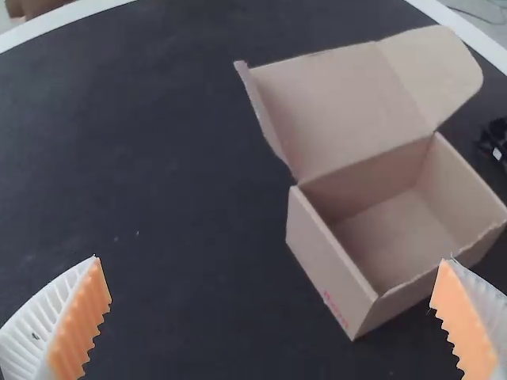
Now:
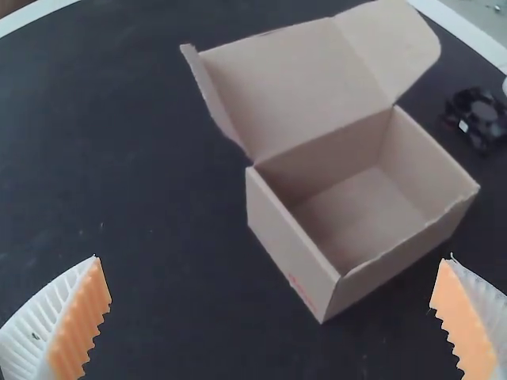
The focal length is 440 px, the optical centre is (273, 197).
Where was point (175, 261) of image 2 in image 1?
[213, 273]
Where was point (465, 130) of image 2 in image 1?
[498, 158]
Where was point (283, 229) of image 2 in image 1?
[324, 248]
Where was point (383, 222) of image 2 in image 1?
[417, 246]
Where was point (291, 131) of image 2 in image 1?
[335, 153]
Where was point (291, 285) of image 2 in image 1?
[325, 302]
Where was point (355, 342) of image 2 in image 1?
[383, 360]
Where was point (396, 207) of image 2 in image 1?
[430, 232]
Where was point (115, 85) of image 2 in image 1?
[158, 93]
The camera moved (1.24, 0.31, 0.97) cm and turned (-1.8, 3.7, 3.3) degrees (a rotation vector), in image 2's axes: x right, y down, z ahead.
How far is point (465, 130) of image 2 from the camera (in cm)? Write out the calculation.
Same point in image 1: (498, 158)
Lens distortion: too large to triangulate
Depth ≈ 53.1 cm
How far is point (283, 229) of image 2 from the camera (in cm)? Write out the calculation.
Same point in image 1: (324, 248)
Lens distortion: small
Without the rotation = (324, 248) rotated by (1.8, -3.7, -3.3) degrees = (298, 232)
Disparity in x = 298 − 283 = 15 px
Pixels from centre = 298 − 273 = 25 px
Depth = (focal length × move right − pixels from centre × move ahead) / disparity = (440 × 1.24 − 25 × 0.97) / 15 = (545.6 − 24.25) / 15 = 521.35 / 15 = 34.8 cm
